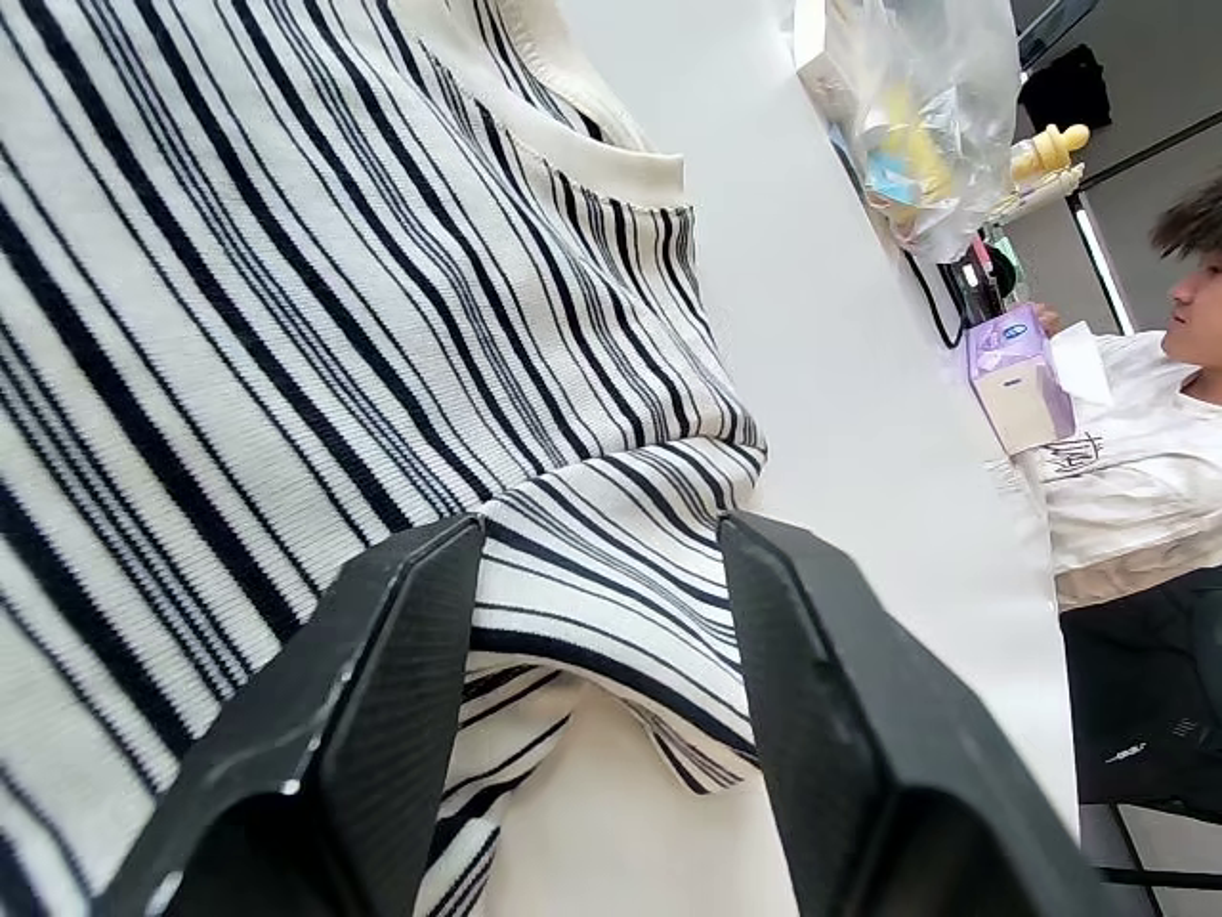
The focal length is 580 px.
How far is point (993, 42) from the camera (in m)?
0.45
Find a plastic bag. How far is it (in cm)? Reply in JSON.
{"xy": [930, 67], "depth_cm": 46.4}
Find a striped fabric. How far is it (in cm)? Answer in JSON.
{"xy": [316, 319], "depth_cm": 10.6}
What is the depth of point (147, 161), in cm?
9.5
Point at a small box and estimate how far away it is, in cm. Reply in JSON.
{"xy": [1012, 367], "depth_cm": 57.3}
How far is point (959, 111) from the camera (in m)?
0.49
